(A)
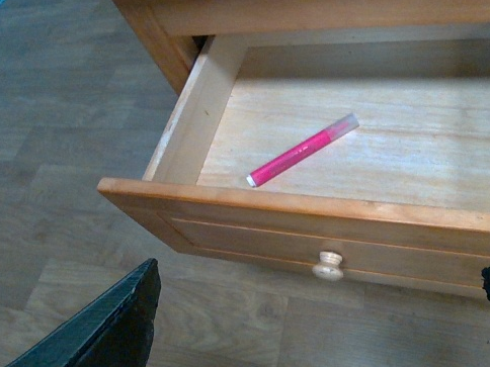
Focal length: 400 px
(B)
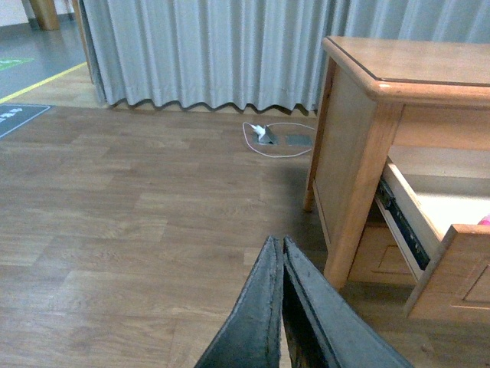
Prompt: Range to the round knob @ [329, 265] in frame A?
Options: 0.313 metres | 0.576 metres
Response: 0.313 metres

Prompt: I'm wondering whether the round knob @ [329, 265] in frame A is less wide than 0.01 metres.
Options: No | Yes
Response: No

